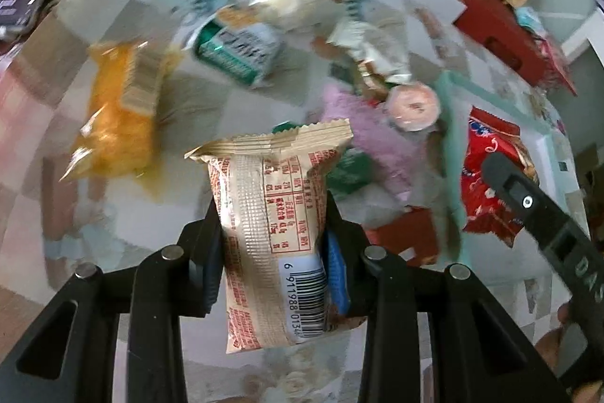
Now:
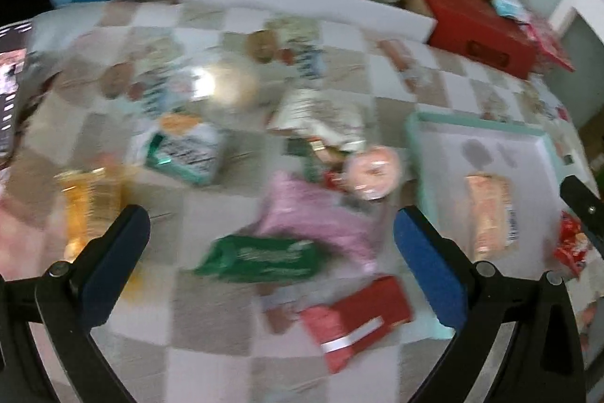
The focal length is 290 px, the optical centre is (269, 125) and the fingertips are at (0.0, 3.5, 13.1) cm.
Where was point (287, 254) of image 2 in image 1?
[342, 157]
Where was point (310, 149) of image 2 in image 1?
[357, 75]
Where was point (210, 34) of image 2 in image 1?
out of view
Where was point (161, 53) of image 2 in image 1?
out of view
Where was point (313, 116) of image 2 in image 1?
[368, 41]
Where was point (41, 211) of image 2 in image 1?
[56, 87]
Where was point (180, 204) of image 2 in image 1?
[222, 99]
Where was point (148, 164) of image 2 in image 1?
[197, 51]
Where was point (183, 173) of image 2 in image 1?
[235, 64]
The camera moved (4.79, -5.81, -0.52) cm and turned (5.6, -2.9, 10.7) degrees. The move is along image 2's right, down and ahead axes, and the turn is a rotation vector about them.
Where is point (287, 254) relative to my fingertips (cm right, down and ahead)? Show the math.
Match in image 1: (342, 157)
Lens distortion: too large to triangulate
Depth by eye: about 17.9 cm
Right of the camera: about 1.2 cm
Down from the camera: about 8.5 cm
Offset = (right, down, depth) - fingertips = (1.2, 8.5, 17.9) - (0.0, 3.5, 13.1) = (1.2, 5.0, 4.8) cm
Would the fingertips close on that exact spot? no
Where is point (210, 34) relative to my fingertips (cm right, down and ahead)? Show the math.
Match in image 1: out of view, so can't triangulate
Depth by eye: about 33.5 cm
Right of the camera: about -7.1 cm
Down from the camera: about -11.0 cm
Offset = (right, down, depth) - fingertips = (-7.1, -11.0, 33.5) - (0.0, 3.5, 13.1) = (-7.1, -14.5, 20.4) cm
Would the fingertips close on that exact spot? no
